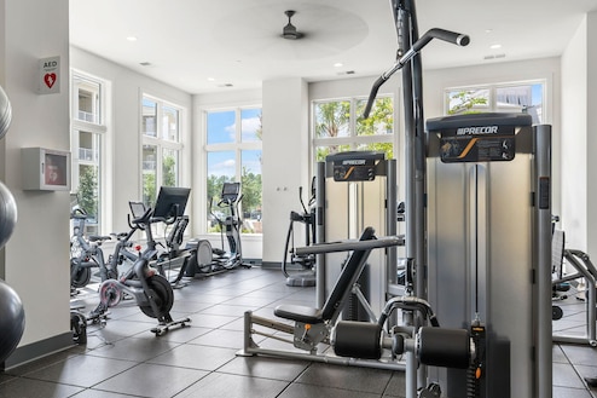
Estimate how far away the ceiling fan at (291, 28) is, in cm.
606.8
